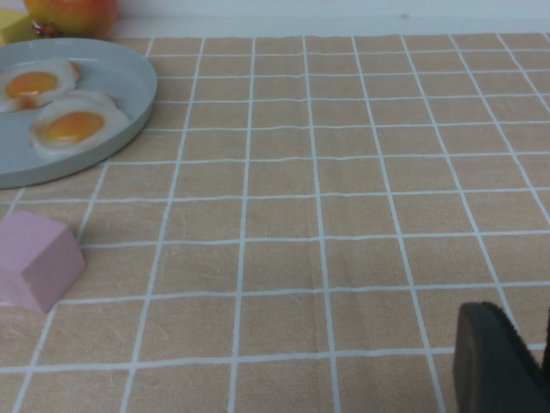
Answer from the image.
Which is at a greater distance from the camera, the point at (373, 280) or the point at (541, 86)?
the point at (541, 86)
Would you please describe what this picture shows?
A tan checked surface holds a grey plate of fried eggs, a pink block, and a reddish-yellow fruit-like object at the back, with a dark gripper part at the lower right.
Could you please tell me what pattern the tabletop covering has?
A grid of white lines
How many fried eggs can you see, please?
There are two fried eggs.
